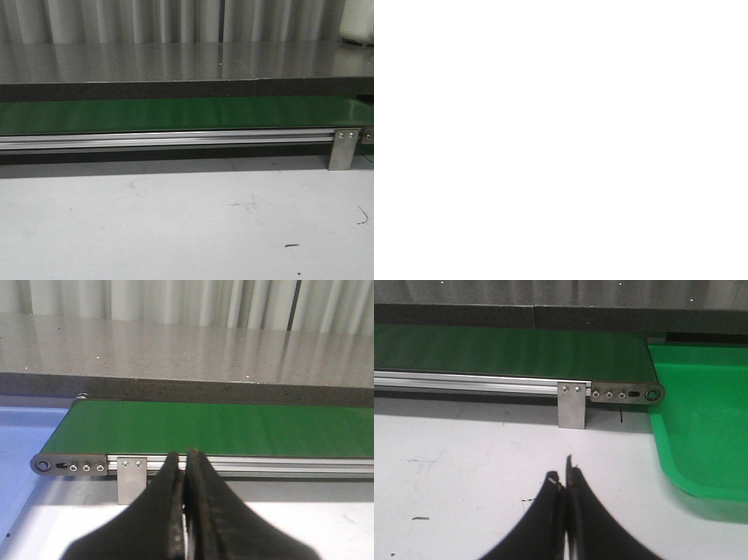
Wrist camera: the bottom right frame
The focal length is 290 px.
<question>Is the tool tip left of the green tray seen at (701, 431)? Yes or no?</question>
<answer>yes</answer>
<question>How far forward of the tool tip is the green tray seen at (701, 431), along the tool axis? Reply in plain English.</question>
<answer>Depth-wise, along the approach, the green tray seen at (701, 431) lies in front of the fingers by 23.1 centimetres.</answer>
